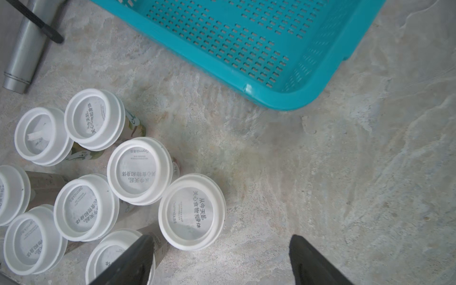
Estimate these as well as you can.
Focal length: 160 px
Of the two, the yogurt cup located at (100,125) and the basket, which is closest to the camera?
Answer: yogurt cup
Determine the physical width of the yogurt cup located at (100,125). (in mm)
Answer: 75
